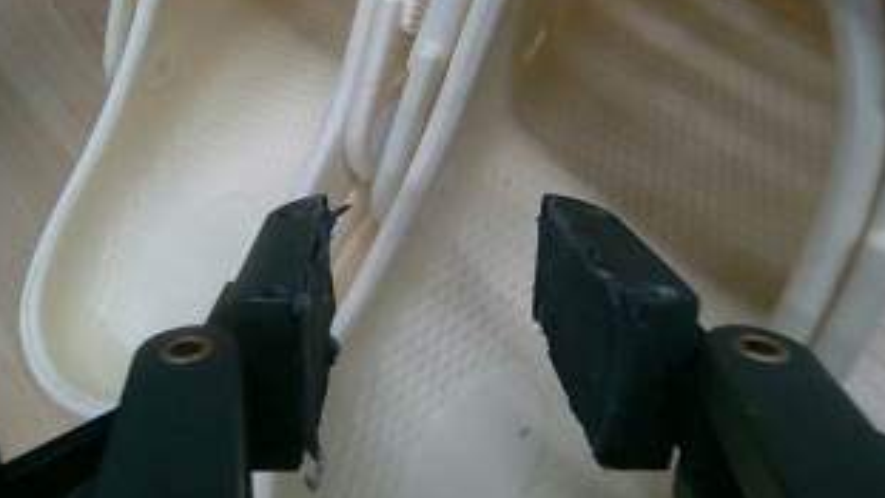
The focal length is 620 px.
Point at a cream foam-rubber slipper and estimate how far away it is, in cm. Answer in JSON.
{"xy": [704, 64], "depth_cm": 18.2}
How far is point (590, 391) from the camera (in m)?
0.082
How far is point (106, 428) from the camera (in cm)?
6.5
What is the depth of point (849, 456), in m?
0.055
